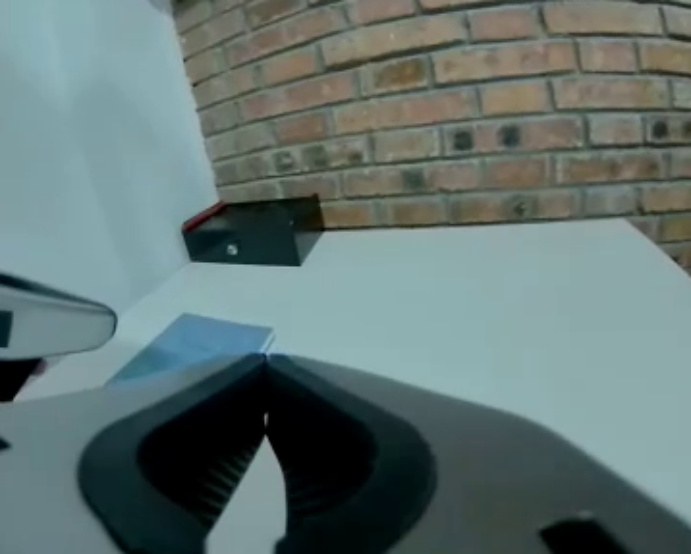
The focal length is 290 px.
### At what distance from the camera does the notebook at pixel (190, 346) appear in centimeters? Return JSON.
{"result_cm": 31.2}

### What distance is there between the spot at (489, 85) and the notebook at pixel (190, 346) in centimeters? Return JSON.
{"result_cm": 56.5}

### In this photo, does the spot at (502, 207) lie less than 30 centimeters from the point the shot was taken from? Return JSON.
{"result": false}

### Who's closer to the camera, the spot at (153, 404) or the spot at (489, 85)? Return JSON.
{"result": "spot at (153, 404)"}

